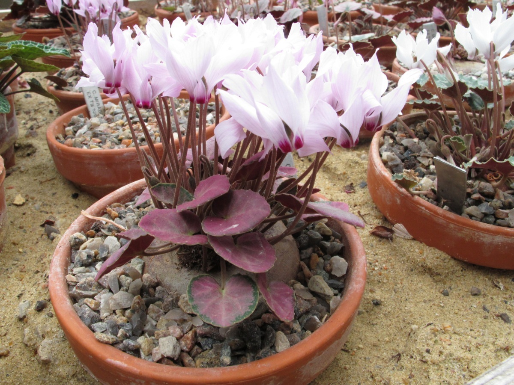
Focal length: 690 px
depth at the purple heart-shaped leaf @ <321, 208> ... 44.4 centimeters.
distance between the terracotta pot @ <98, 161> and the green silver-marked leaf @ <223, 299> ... 29.3 centimeters.
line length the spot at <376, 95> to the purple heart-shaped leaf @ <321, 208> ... 9.4 centimeters.
